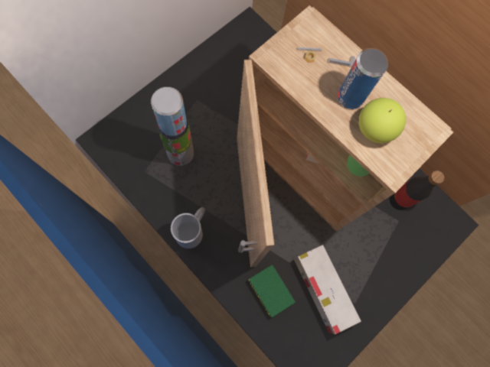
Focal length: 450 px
Which has the larger distance to the camera, the sponge at x=271, y=291 or the can at x=169, y=111?
(A) the can
(B) the sponge
(B) the sponge
the depth at the box at x=327, y=290?
(A) 111.8 cm
(B) 64.6 cm
(A) 111.8 cm
For the point at x=183, y=160 and the point at x=264, y=79, whose distance to the camera is larger?
(A) the point at x=264, y=79
(B) the point at x=183, y=160
(B) the point at x=183, y=160
